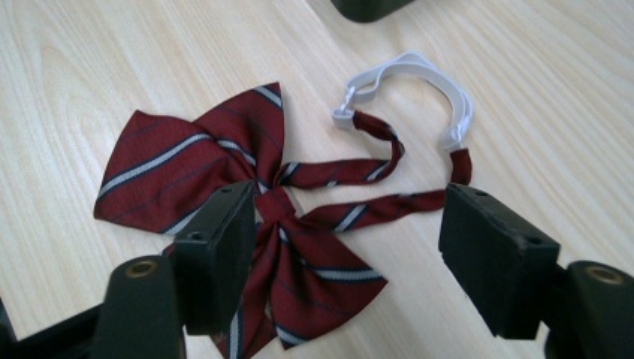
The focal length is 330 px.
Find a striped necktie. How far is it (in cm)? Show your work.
Position in the image: (178, 157)
Edges: (194, 120), (366, 304)
Size in pixels = √((366 − 194)² + (304 − 120)²) = 252 px
Physical size ≈ 12.7 cm
Distance from the camera = focal length × physical size / size in pixels = 330 × 12.7 / 252 = 16.6 cm
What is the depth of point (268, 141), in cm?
16.0
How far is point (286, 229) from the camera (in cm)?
15.2
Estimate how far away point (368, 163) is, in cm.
17.4
